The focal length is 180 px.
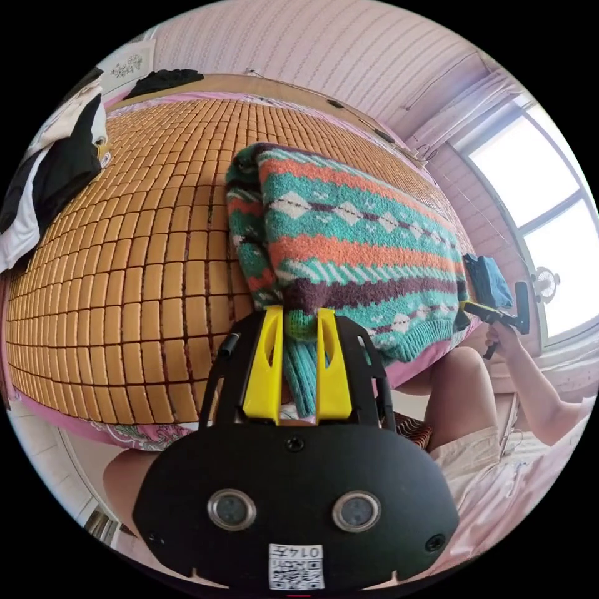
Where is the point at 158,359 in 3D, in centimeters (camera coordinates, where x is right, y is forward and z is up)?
(-14.2, 13.7, -5.8)

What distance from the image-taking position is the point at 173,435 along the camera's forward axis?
4.89 inches

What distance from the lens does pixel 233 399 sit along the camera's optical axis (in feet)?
0.203

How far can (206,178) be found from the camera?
217 mm

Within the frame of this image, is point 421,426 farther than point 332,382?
Yes

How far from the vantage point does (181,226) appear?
7.21 inches

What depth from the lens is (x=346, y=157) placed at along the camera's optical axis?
1.380 ft

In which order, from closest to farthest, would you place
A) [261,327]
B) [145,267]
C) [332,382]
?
[332,382], [261,327], [145,267]

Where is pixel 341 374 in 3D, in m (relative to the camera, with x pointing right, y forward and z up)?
(0.019, 0.074, -0.034)

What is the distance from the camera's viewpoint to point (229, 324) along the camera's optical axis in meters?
0.176

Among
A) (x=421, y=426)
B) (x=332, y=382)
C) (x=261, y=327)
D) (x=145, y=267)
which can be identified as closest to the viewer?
(x=332, y=382)

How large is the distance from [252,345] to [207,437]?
0.050 metres

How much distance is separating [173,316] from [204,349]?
0.156 feet

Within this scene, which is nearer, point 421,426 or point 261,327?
point 261,327

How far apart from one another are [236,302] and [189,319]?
54 millimetres

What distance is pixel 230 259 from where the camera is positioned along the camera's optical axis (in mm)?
197

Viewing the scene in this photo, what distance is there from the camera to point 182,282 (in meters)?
0.168

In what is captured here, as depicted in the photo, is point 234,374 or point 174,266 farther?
point 174,266

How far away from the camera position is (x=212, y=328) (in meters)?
0.168

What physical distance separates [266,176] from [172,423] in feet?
0.871

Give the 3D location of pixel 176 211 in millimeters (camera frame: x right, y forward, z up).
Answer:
(-164, 184, 118)

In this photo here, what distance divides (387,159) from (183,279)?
935 millimetres

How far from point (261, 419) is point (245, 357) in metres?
0.031
